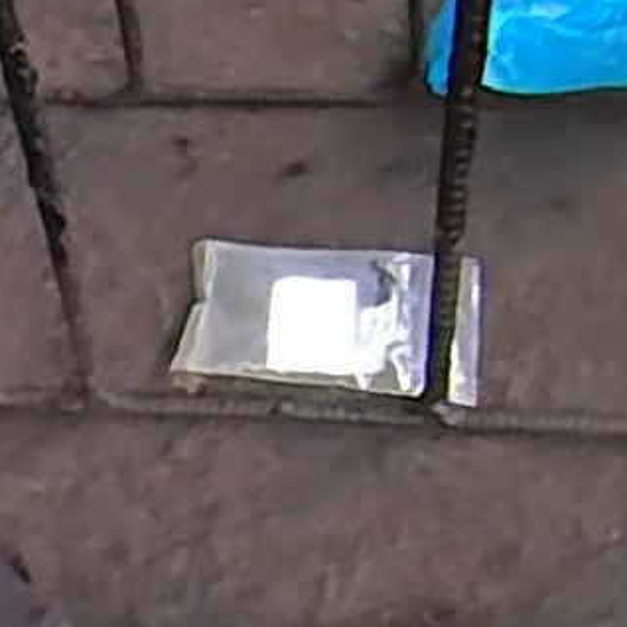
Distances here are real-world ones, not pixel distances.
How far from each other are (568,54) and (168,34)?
0.26 meters

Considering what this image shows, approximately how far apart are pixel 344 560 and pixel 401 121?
300 millimetres

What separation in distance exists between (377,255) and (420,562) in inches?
7.40

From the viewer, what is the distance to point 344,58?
878 mm

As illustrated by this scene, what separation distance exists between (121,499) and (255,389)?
0.293ft

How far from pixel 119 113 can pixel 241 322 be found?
0.20m

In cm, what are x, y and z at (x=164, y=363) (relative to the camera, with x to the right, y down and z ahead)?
(-7.8, 2.6, 71.3)

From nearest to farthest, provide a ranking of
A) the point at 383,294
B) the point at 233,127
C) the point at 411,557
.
the point at 411,557, the point at 383,294, the point at 233,127

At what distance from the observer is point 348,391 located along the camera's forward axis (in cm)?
70.0

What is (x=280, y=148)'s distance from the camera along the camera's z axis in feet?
2.72

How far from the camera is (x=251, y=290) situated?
73.1cm

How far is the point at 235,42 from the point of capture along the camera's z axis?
2.930 ft

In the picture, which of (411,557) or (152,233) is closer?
(411,557)

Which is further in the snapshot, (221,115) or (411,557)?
(221,115)

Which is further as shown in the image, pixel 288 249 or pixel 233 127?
pixel 233 127

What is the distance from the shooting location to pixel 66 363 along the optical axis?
2.335 feet

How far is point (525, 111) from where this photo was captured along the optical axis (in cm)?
82.5

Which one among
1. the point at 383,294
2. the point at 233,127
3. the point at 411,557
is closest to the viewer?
the point at 411,557

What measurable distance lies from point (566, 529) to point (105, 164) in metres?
0.35

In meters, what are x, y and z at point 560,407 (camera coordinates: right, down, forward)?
(0.120, 0.046, 0.690)

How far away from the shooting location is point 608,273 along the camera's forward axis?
75.9cm

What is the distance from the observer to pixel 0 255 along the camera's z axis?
77.1 cm

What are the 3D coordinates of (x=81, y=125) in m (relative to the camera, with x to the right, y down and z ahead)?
(-0.144, -0.118, 0.841)
